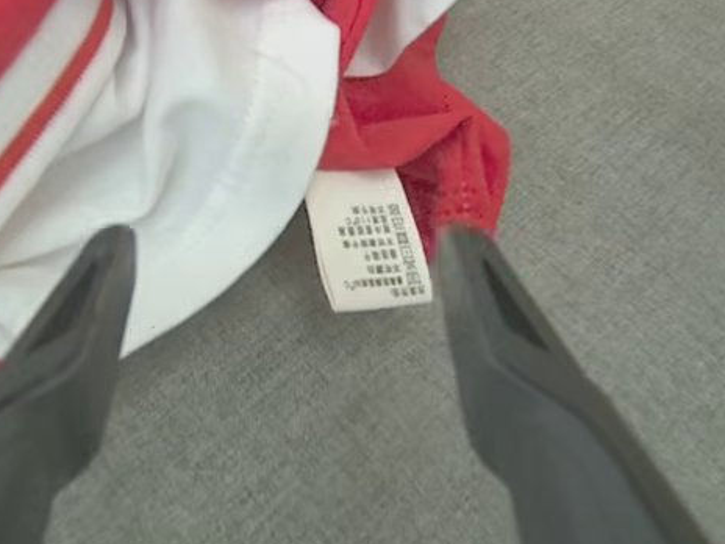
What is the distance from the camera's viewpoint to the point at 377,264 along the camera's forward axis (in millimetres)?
151

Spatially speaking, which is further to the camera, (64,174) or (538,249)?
(538,249)

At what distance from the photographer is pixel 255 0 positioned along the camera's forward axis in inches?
5.56

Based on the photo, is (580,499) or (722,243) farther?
(722,243)

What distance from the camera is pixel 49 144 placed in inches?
4.93

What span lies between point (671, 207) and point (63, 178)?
15.2cm

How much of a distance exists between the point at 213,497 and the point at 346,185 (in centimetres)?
6.7

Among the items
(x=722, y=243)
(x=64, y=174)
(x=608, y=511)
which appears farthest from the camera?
(x=722, y=243)

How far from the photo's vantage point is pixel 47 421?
7.6cm

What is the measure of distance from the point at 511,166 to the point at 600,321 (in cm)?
4.6

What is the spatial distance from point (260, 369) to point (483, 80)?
0.363 ft

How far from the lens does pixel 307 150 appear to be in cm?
14.1

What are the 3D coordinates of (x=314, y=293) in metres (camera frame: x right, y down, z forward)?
(-0.011, 0.005, 0.169)

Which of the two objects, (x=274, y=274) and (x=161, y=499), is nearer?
(x=161, y=499)

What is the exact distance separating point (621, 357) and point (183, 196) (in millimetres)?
104

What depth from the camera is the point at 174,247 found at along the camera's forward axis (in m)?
0.141

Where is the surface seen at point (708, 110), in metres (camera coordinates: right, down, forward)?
(0.100, -0.047, 0.226)

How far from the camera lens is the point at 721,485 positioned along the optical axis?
0.168m

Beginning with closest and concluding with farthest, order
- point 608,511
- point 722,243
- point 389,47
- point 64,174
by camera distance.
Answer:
1. point 608,511
2. point 64,174
3. point 389,47
4. point 722,243

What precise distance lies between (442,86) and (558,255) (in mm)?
50

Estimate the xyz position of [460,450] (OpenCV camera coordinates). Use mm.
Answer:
(20, 36, 157)

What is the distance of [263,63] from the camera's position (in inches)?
5.44

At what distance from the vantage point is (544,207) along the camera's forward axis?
0.195 metres
